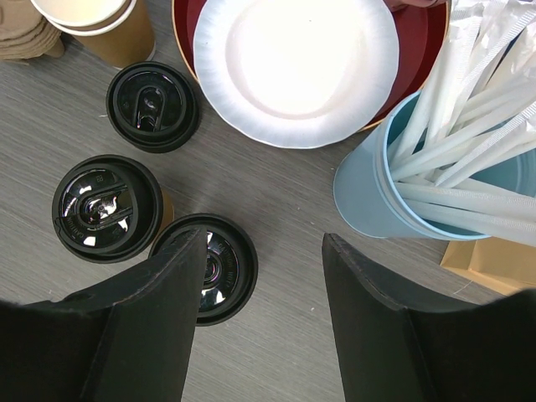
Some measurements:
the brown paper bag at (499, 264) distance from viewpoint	274 mm
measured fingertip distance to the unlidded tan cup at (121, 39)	268 mm
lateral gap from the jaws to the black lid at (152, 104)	left by 115 mm
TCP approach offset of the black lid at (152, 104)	200 mm
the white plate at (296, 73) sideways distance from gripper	right by 32 mm
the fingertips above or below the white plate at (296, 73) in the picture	below
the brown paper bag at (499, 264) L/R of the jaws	right
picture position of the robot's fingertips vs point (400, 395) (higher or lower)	higher
